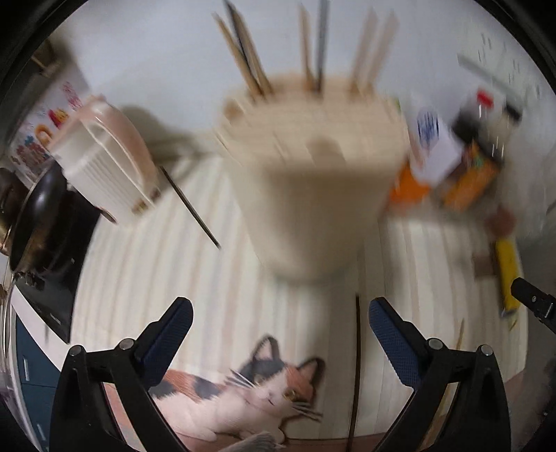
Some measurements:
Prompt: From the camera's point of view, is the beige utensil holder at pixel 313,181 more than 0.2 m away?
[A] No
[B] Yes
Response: [A] No

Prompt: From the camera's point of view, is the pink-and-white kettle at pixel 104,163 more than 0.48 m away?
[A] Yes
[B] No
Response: [B] No

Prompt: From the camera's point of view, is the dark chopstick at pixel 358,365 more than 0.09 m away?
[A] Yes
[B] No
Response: [A] Yes

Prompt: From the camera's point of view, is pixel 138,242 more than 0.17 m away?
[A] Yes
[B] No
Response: [A] Yes

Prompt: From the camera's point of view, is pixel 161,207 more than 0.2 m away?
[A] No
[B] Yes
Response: [B] Yes

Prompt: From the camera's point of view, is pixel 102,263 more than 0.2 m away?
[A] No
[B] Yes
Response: [B] Yes

